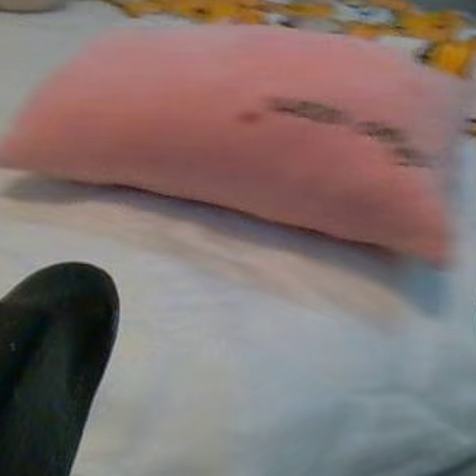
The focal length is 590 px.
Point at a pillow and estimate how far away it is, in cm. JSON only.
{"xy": [235, 125], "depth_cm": 43.2}
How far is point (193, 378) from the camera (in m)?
0.363
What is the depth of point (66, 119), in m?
0.485
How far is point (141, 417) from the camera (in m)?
0.341
